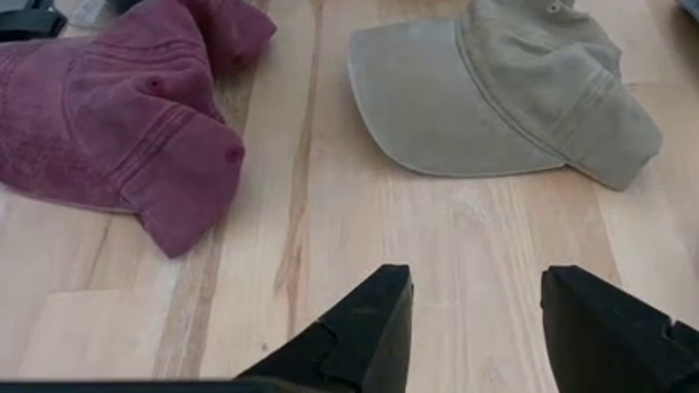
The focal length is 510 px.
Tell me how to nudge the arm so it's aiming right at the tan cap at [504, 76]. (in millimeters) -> 37 mm right / 9 mm up
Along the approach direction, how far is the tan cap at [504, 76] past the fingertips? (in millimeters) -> approx. 229 mm
